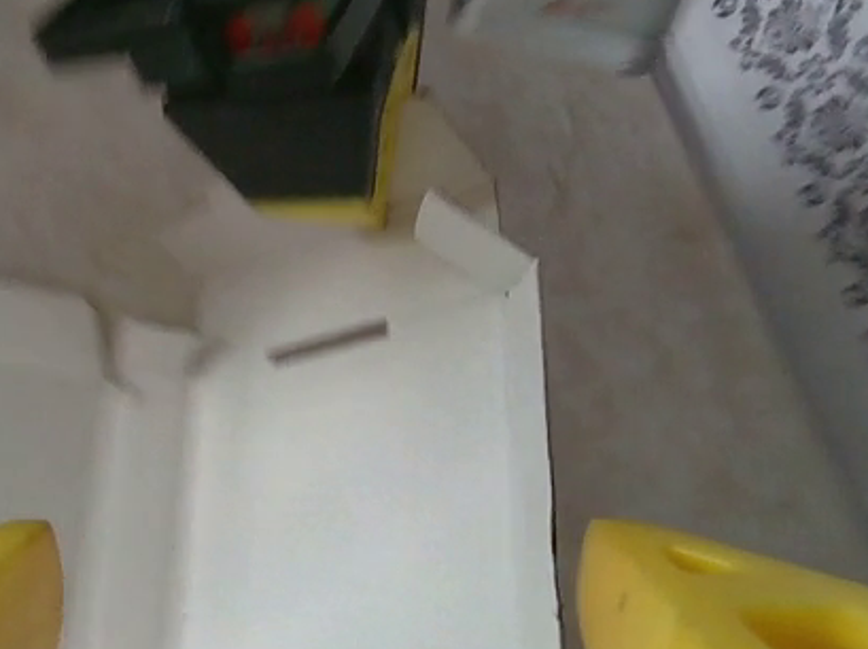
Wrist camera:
how far forward along the tool axis is the paper box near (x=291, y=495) relative to the finger tips -> 0.133 m
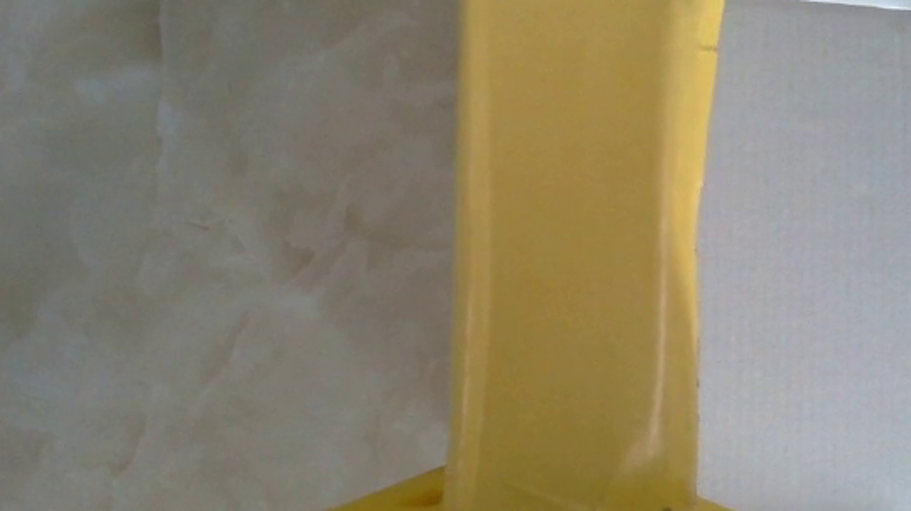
how far forward along the tool axis is the paper box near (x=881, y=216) relative to the finger tips -> 0.137 m
